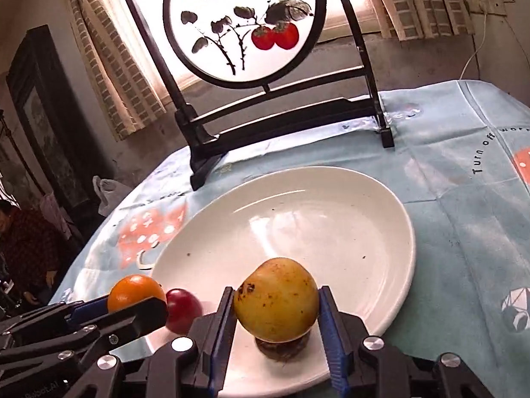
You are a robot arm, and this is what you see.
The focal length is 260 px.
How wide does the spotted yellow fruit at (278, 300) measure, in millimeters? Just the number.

37

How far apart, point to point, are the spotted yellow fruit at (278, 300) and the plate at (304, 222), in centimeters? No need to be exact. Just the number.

18

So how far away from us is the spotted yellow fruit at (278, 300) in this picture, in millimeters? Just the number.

103

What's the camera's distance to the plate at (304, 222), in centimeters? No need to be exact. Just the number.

28

